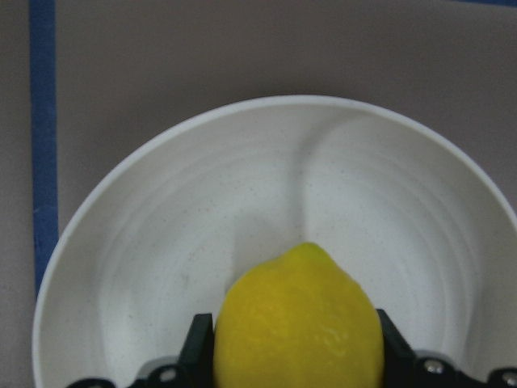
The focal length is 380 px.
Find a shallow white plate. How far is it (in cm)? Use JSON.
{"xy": [254, 178], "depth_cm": 15.5}
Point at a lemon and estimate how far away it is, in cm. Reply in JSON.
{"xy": [299, 325], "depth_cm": 11.3}
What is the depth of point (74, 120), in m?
0.15
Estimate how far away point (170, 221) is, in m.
0.15
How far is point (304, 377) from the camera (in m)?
0.11
